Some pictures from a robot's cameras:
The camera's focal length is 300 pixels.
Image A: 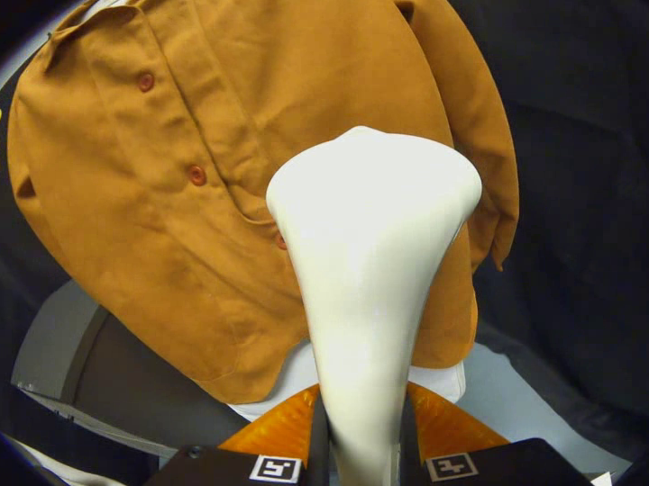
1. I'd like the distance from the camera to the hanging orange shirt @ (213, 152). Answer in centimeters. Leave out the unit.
18.4
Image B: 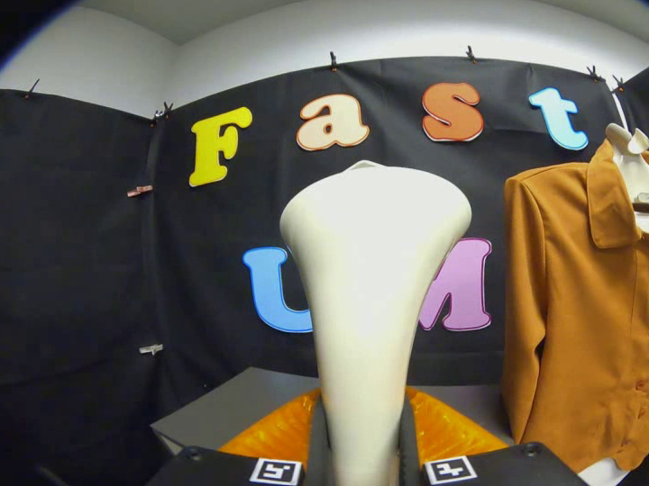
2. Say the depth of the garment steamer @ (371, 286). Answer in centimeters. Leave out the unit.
11.5
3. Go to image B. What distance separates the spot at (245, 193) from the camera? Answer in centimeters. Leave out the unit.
99.1
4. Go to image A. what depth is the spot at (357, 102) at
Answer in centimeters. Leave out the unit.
16.8
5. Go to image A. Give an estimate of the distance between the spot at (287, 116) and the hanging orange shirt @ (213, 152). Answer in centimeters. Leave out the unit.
5.6
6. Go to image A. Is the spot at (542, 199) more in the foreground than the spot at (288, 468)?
no
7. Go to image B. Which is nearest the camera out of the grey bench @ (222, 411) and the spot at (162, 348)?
grey bench @ (222, 411)
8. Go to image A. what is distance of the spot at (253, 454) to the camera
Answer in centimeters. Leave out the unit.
6.7
